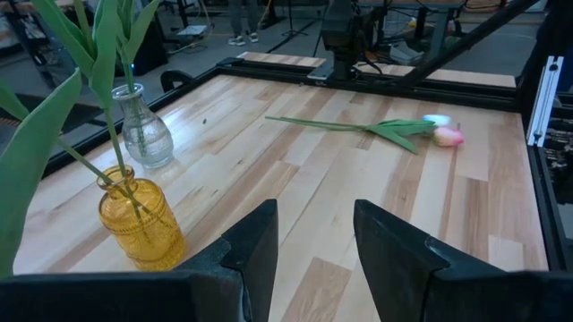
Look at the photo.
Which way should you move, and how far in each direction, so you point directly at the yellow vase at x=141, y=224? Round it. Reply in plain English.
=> Roughly 6 inches to the left and 4 inches down.
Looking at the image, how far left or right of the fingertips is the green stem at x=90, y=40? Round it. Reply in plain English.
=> Just about 6 inches to the left.
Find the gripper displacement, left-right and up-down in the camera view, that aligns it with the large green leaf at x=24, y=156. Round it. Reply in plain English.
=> That's 4 inches to the left and 1 inch up.
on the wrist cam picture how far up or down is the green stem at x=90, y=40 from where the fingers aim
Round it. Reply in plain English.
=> 3 inches up relative to the gripper axis.
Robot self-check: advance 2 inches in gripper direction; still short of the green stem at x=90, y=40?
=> yes
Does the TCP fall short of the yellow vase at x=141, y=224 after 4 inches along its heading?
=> yes
